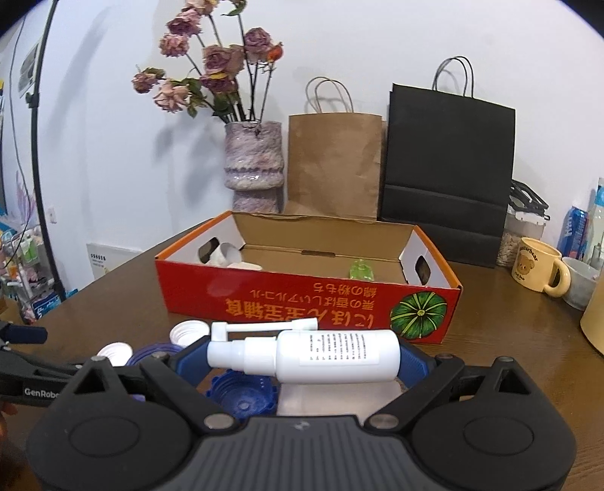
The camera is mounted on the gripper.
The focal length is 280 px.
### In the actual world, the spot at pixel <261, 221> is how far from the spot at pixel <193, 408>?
Measured in 3D, the distance from the spot at pixel <261, 221> to the spot at pixel <193, 408> is 44.8 cm.

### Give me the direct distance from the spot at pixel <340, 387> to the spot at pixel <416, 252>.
The 3D distance between the spot at pixel <340, 387> and the spot at pixel <416, 252> comes to 29.2 cm.

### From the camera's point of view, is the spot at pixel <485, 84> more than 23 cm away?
yes

